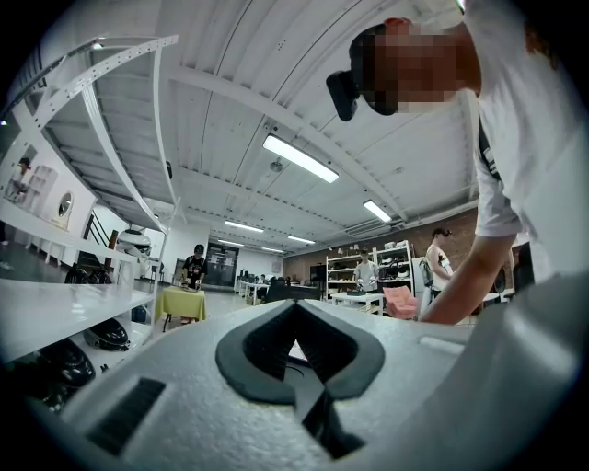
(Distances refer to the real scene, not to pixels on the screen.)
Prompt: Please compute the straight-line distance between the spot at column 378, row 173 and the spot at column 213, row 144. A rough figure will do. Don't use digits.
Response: two hundred ninety-eight centimetres

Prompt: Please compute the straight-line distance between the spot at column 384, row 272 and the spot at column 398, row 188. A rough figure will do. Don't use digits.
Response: two hundred forty-three centimetres

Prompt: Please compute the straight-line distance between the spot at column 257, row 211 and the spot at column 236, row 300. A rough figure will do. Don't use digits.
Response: three hundred twenty-two centimetres

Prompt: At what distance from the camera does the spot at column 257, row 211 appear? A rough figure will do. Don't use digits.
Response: three hundred ninety centimetres

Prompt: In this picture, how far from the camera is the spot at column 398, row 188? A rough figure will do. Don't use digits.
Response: two hundred fifty-five centimetres

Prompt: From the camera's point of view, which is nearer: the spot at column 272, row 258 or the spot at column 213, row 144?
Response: the spot at column 213, row 144

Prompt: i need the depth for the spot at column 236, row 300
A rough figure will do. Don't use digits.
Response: four hundred forty-one centimetres

